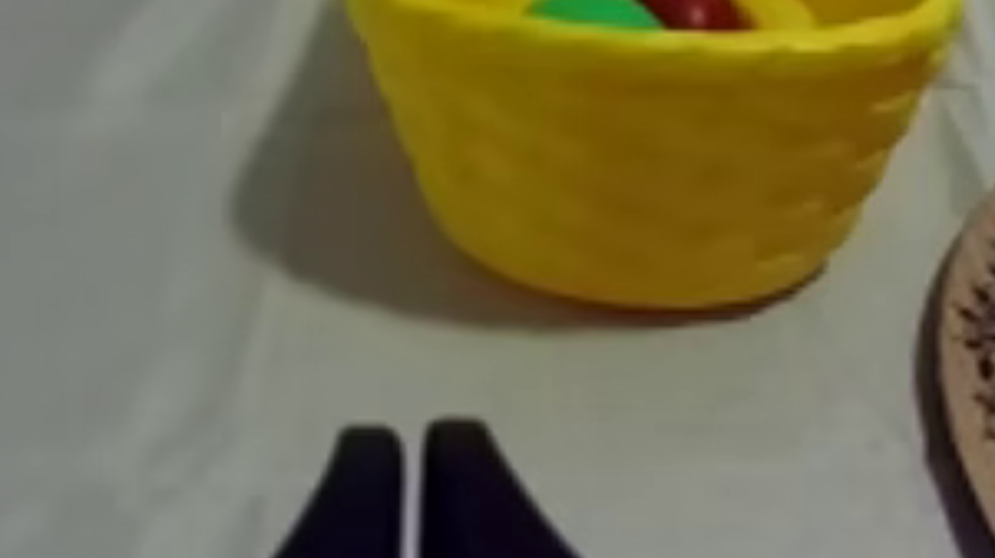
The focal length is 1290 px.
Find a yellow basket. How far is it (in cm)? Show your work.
Pixel: (646, 163)
Endpoints: (358, 24), (953, 24)
Size in pixels = 953 - 358 = 595 px
True size ≈ 17.7 cm
Distance = focal length · true size / size in pixels = 1290 · 17.7 / 595 = 38.4 cm
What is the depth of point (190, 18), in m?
0.590
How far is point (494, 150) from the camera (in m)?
0.387
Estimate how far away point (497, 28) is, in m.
0.358
